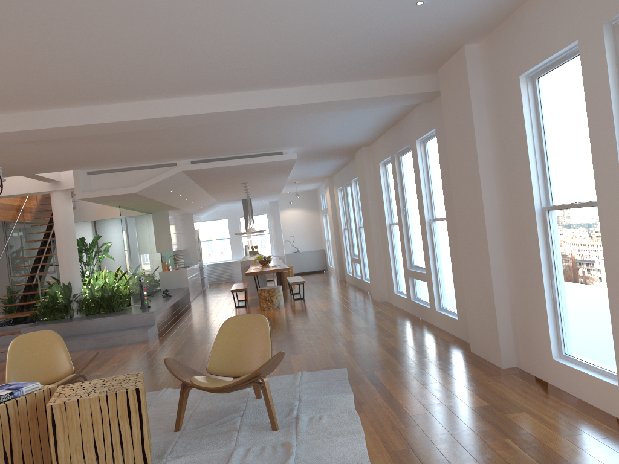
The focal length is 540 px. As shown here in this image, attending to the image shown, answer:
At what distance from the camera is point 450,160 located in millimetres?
5247

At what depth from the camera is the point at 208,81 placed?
188 inches

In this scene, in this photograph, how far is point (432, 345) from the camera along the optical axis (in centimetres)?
571

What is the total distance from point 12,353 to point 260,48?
3.42 metres

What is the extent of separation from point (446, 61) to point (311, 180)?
30.2ft

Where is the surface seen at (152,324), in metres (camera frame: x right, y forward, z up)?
(-2.56, 8.70, -1.50)

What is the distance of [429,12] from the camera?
378 cm

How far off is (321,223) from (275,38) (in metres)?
13.9

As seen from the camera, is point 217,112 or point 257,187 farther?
point 257,187

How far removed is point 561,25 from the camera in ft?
11.2

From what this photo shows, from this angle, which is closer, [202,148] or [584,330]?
[584,330]

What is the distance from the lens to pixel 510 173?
431 centimetres

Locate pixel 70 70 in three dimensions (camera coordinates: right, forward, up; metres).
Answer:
(-1.83, 4.10, 1.23)

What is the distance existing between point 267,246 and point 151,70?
14.2m

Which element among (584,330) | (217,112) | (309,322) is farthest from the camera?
(309,322)

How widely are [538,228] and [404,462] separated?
201 centimetres

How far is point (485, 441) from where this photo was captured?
3190mm

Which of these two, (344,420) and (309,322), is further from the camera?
(309,322)

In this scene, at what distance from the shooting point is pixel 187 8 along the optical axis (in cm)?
326

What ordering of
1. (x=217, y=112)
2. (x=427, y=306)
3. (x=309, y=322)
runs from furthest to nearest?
(x=309, y=322)
(x=427, y=306)
(x=217, y=112)

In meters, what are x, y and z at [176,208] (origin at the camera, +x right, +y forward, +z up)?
(-3.09, 12.44, 0.55)

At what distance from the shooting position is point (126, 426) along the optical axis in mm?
3302

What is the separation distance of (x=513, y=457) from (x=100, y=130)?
4.67 meters
